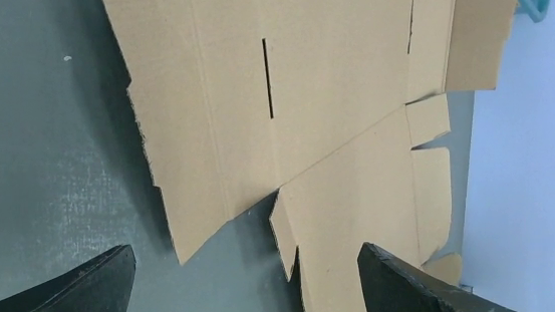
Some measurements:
Operator: What is the lateral distance, with direction, from the gripper tips to the cardboard at (287,76)? I need it in metres. Roughly is fine.
Robot: Right: 0.03 m.
Operator: What's the distance to the cardboard at (287,76) from the camera position? I need it in metres. Roughly is fine.
Robot: Approx. 0.31 m.
Operator: Left/right offset of the slit at (269,87) with respect to the end effector? I need it in metres. Roughly is fine.
Robot: Right: 0.02 m.
Operator: Depth to the slit at (269,87), please. I need it in metres. Roughly is fine.
Robot: Approx. 0.30 m.
